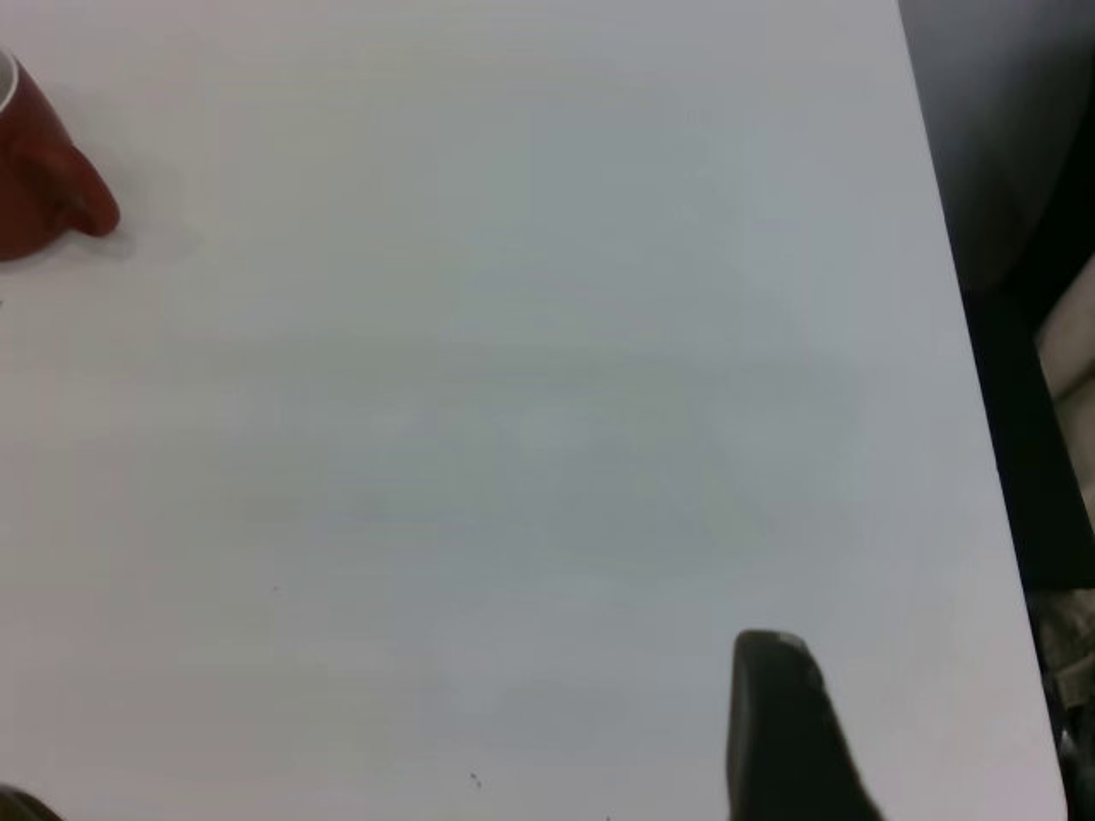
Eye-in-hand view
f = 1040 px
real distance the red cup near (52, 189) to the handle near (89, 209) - 2.0 cm
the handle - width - 2.4 cm
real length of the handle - 6.2 cm
